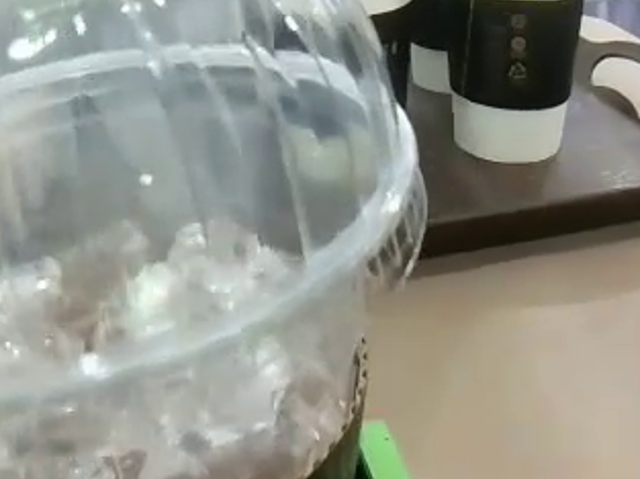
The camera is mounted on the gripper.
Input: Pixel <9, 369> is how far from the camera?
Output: 3.2 inches
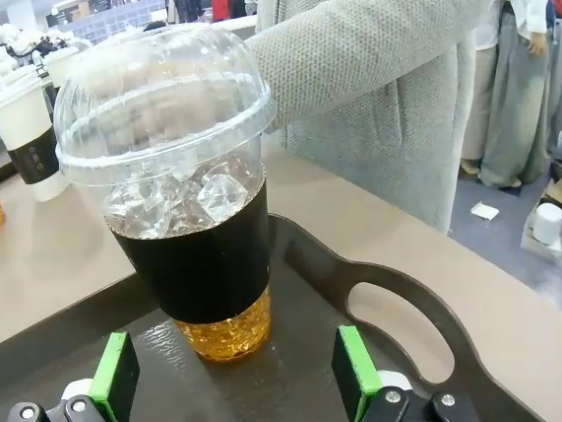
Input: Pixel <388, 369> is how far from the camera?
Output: 7.3 inches
